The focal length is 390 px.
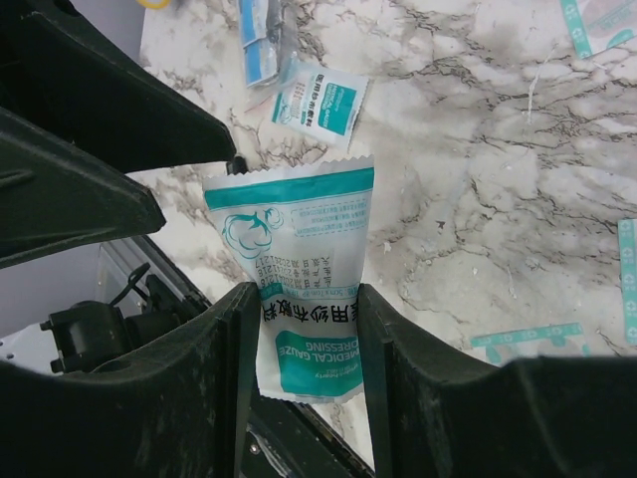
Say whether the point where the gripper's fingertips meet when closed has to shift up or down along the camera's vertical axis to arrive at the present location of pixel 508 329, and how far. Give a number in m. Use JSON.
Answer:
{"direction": "down", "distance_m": 0.035}

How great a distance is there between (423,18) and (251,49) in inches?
6.89

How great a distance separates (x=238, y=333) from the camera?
112mm

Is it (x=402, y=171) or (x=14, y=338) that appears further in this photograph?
(x=14, y=338)

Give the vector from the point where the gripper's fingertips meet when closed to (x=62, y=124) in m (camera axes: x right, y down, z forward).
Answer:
(-0.101, -0.068, 0.009)

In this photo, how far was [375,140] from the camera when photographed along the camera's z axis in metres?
0.300

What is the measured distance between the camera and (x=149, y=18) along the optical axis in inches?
20.72

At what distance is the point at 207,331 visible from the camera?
0.095 m

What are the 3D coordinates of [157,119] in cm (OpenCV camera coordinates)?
(-6.1, -4.6, 14.5)

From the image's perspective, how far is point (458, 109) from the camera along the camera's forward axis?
0.837 feet

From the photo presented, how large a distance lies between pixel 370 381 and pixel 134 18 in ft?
2.143

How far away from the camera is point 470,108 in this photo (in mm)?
250

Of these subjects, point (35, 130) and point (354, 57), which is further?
point (354, 57)

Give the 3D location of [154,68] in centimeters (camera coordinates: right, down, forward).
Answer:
(-22.7, -23.6, 52.5)

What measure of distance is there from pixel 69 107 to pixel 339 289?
0.128 metres

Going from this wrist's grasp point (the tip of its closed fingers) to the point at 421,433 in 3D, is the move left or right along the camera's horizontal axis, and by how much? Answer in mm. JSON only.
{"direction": "right", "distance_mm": 20}

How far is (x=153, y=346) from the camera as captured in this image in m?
0.087

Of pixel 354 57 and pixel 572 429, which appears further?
pixel 354 57

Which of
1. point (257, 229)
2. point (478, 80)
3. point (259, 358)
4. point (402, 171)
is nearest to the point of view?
point (257, 229)

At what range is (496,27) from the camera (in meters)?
0.236

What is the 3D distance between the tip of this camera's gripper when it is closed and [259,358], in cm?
3.6

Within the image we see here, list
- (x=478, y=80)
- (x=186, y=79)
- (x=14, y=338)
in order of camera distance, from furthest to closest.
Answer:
(x=186, y=79) > (x=14, y=338) > (x=478, y=80)

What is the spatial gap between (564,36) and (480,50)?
1.83 inches

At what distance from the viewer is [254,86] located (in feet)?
1.243

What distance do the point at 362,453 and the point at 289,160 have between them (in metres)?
0.265

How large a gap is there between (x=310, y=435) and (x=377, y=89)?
315 mm

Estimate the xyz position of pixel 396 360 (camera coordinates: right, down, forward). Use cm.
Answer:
(1.5, 2.4, 7.7)
